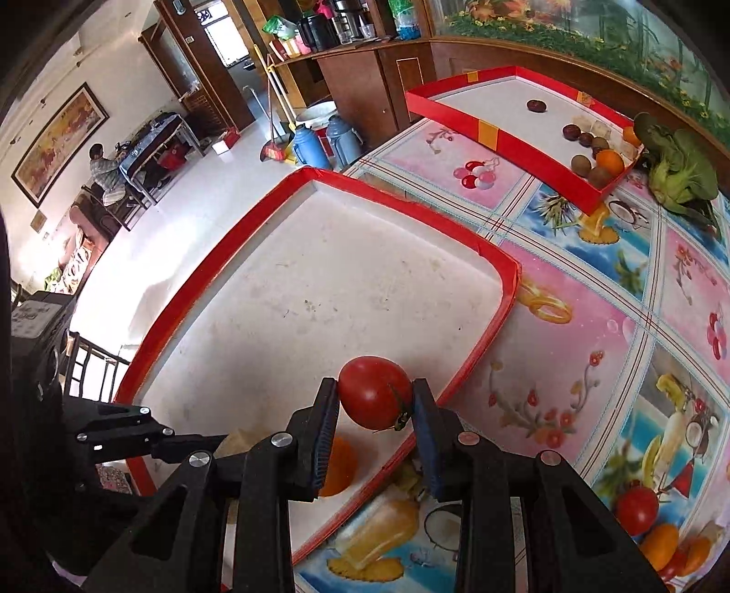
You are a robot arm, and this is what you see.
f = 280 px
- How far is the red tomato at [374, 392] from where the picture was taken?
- 10.3cm
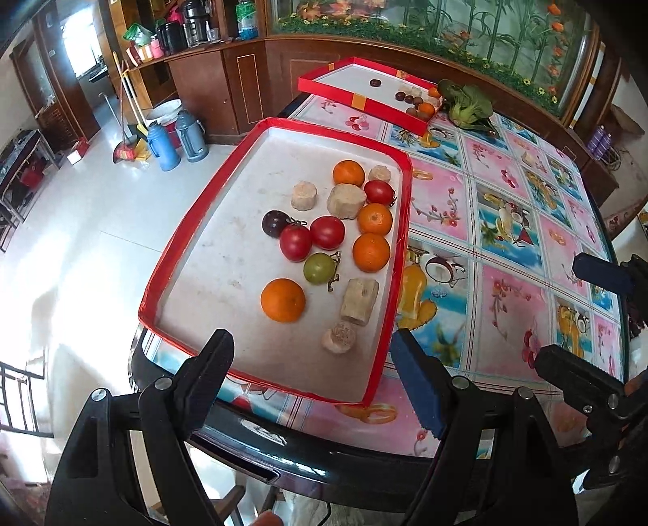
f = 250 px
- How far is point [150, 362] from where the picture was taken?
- 18.4cm
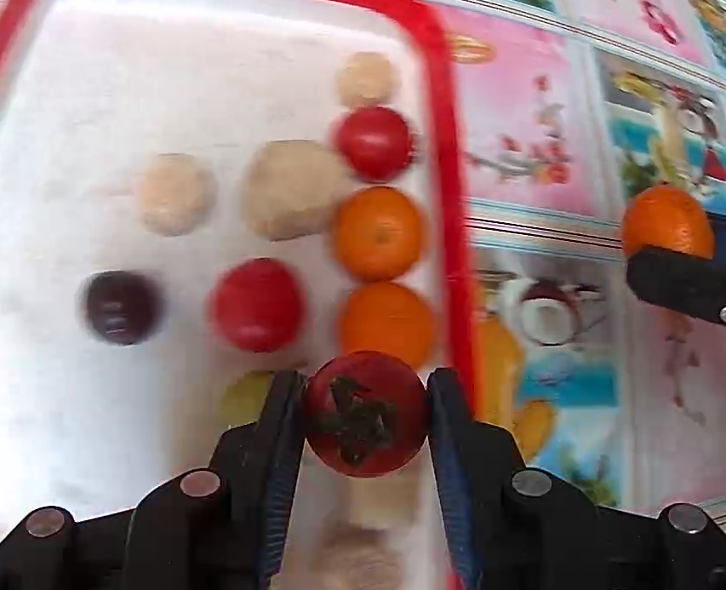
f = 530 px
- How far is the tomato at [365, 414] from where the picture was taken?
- 10.7cm
